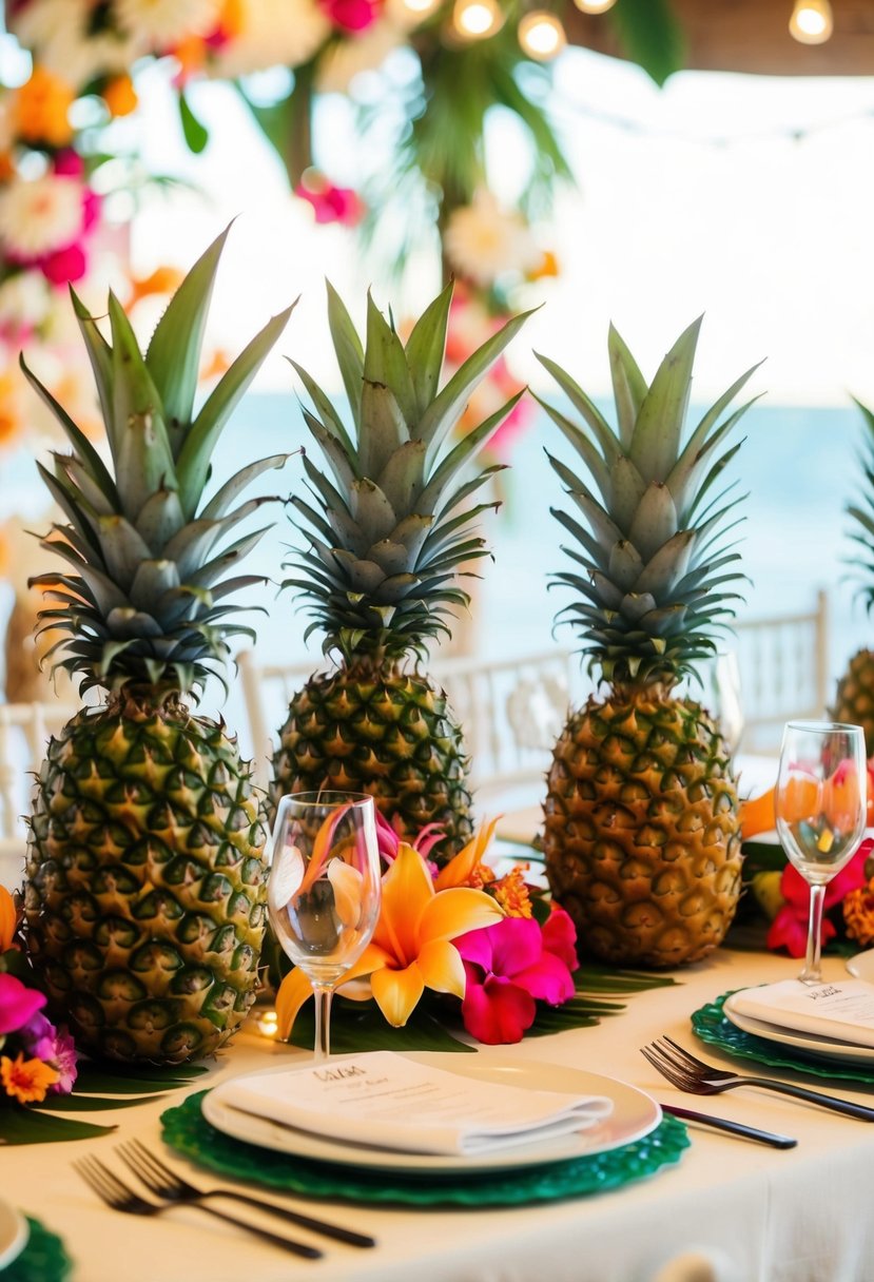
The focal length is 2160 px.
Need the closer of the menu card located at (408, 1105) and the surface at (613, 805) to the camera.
The menu card located at (408, 1105)
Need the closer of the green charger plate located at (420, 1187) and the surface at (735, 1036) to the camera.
The green charger plate located at (420, 1187)
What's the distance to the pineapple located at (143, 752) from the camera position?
133.5 cm
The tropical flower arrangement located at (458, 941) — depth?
142.4 cm
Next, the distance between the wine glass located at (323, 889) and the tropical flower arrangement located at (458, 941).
19.5 cm
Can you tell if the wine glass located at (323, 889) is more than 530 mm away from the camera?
Yes
